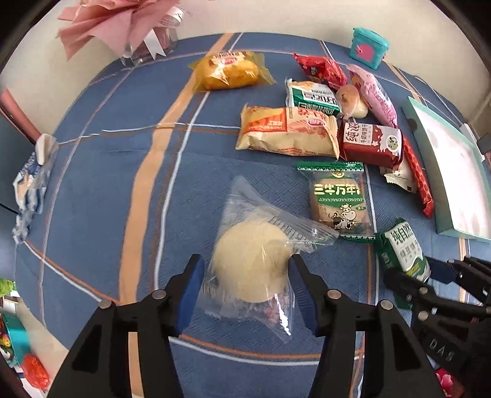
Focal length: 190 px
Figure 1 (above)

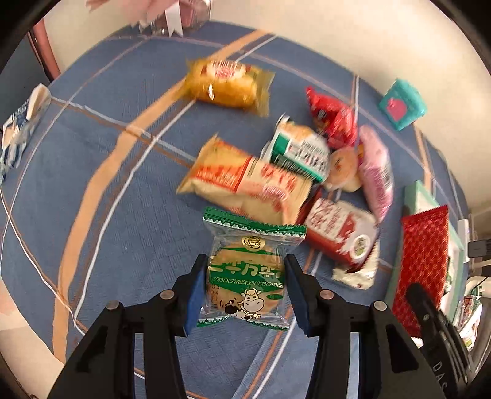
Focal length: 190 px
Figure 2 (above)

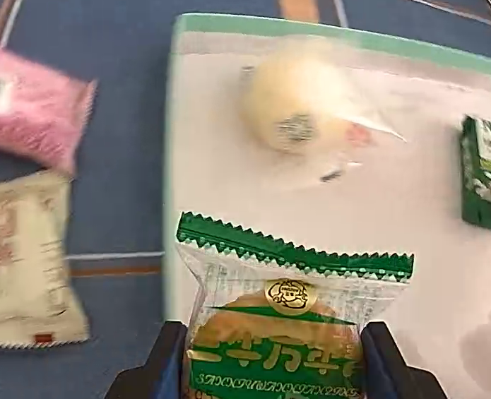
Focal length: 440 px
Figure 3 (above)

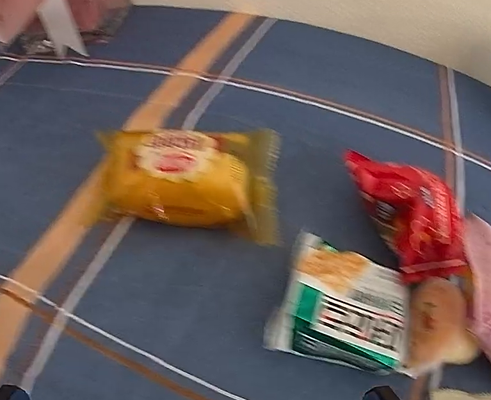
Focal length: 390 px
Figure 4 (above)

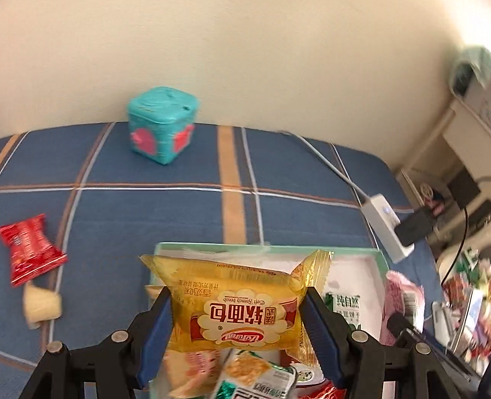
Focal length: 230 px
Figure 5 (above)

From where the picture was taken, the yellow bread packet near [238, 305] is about ten centimetres away.
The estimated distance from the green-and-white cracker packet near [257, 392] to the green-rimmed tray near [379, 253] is twenty-four centimetres.
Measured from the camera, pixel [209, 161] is thirty-three centimetres away.
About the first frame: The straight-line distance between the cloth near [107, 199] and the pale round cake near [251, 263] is eighteen centimetres.
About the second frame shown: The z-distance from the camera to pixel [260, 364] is thirteen centimetres.
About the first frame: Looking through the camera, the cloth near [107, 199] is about seventeen centimetres away.
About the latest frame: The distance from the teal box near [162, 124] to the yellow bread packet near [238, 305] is twenty-three centimetres.
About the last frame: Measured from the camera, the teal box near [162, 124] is twenty-six centimetres away.
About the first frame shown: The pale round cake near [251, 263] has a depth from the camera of eleven centimetres.
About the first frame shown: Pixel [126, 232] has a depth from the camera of sixteen centimetres.
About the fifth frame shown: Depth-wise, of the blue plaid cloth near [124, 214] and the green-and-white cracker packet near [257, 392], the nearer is the green-and-white cracker packet.
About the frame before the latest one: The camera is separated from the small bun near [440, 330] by sixteen centimetres.
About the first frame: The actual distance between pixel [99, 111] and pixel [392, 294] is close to fifty centimetres.
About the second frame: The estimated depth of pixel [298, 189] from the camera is fifteen centimetres.
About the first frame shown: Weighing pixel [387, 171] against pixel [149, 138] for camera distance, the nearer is pixel [387, 171].
